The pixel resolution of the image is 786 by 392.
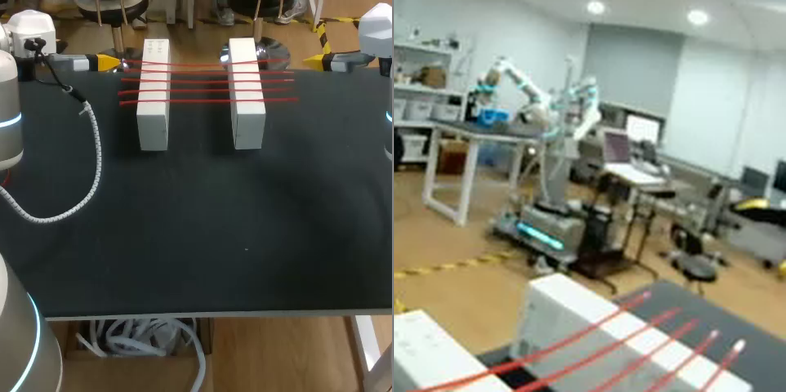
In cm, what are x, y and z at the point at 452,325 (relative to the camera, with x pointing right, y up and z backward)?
(-63.7, -61.5, -183.7)

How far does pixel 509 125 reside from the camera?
363.0 cm

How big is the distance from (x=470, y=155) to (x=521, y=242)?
2.553 ft

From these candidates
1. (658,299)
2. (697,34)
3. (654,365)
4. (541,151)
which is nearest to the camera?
(654,365)

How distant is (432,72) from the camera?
4.50 m

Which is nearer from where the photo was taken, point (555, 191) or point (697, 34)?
point (555, 191)

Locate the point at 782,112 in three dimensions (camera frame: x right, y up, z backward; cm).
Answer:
(236.4, 102.8, -461.3)

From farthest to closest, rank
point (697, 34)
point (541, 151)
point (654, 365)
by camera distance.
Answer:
1. point (697, 34)
2. point (541, 151)
3. point (654, 365)

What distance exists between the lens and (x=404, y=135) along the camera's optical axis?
175.29 inches

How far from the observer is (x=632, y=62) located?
19.827 ft

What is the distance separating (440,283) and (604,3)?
4.19 m

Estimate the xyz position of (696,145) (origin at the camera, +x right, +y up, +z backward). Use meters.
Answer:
(1.467, 0.695, -5.605)

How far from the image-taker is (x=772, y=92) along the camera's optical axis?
466.1 centimetres

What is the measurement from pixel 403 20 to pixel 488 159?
2259 millimetres

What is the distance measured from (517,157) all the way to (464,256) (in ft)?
5.95

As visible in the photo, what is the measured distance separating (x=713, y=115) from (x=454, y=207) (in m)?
3.62

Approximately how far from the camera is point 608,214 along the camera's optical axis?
2.87 meters

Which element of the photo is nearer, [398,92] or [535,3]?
[398,92]

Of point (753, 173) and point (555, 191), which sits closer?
point (555, 191)

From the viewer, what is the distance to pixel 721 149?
5.40m

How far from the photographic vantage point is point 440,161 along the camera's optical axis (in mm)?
4672

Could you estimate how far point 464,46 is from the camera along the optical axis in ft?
16.08

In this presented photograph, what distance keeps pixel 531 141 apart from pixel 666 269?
1506mm
